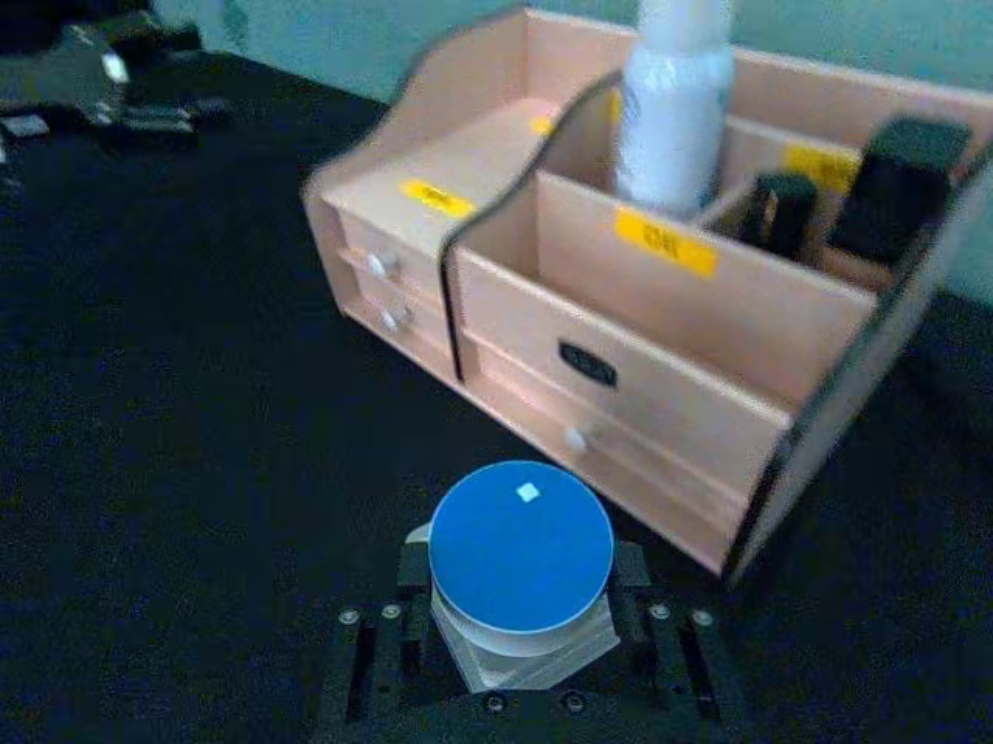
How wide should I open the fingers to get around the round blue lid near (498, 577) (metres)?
0.045 metres
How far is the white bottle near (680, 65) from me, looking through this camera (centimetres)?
23.4 centimetres
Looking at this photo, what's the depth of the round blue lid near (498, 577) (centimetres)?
14.8 centimetres
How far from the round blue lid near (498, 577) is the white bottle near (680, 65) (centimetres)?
20.2 centimetres
